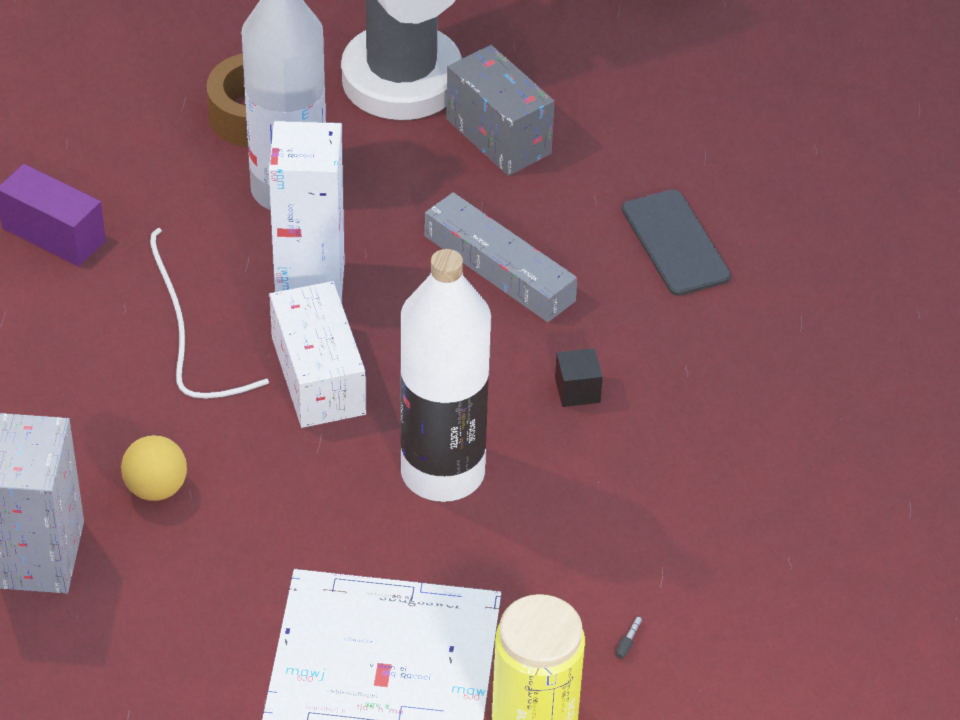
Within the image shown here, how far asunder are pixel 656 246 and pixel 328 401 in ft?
1.456

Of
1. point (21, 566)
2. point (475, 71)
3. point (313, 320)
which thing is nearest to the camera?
point (21, 566)

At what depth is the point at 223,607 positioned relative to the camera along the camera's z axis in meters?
2.607

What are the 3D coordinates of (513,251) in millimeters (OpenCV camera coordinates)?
(37, -120, 2893)

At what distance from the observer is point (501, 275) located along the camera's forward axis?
2.890 meters

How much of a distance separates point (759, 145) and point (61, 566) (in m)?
0.999

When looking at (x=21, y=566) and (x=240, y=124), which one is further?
(x=240, y=124)

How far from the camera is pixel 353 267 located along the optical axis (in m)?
2.926

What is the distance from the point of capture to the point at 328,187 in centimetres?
274.1

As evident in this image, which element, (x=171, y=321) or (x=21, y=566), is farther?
(x=171, y=321)

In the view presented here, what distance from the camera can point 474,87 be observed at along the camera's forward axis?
3.005 metres

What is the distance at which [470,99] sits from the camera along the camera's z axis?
3020 mm

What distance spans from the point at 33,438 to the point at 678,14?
42.93 inches

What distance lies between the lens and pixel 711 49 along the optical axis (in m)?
3.186

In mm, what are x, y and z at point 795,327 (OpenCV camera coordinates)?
(347, -36, 2880)

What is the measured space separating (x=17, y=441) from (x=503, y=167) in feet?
2.457

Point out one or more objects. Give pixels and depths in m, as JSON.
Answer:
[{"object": "block", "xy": [51, 215], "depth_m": 2.880}, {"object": "cube", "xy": [578, 377], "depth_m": 2.767}]

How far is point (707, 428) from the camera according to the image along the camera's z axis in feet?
9.116
